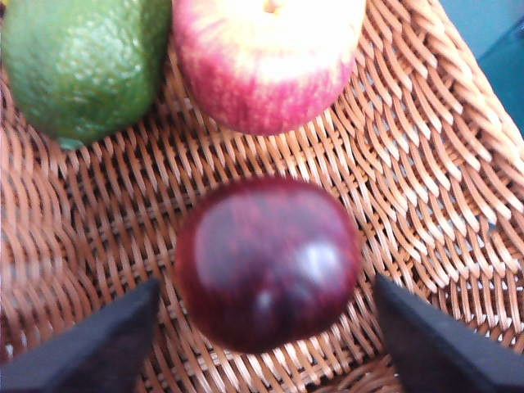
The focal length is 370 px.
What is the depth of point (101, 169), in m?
0.165
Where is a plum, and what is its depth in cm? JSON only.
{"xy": [266, 262], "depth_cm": 10.2}
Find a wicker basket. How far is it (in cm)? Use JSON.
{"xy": [426, 164], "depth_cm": 15.6}
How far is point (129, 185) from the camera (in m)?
0.165
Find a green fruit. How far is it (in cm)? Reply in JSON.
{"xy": [83, 66], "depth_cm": 12.7}
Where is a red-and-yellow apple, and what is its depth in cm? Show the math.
Position in the image: (262, 66)
Opposite edges: (182, 67), (353, 67)
Apparent size = 353 − 182 = 171 px
True size ≈ 5.9 cm
Distance = focal length × true size ÷ apparent size = 370 × 5.9 ÷ 171 = 12.8 cm
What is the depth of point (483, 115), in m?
0.132
